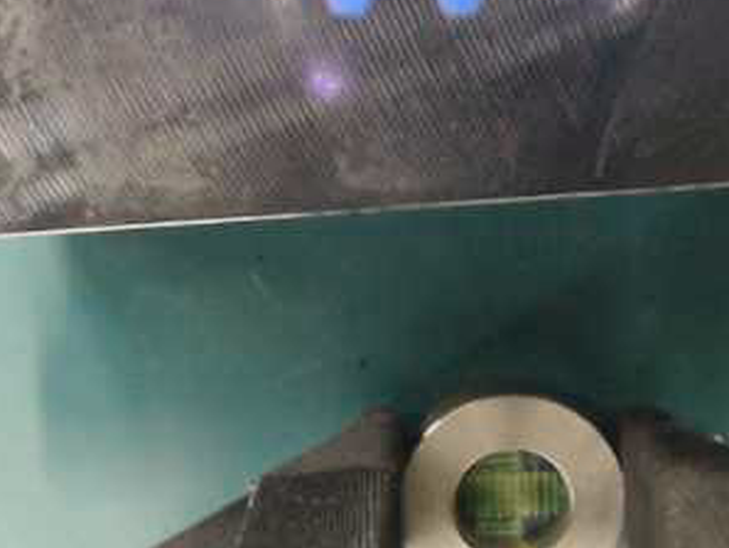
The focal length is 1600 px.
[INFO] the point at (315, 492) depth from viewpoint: 13.5 cm
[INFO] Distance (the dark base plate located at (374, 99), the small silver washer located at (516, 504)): 5.5 cm
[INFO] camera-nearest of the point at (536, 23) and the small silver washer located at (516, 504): the point at (536, 23)
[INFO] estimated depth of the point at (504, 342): 16.6 cm
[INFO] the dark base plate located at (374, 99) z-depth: 13.8 cm
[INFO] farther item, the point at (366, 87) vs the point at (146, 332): the point at (146, 332)
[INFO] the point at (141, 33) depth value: 13.9 cm
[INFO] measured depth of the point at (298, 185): 14.1 cm
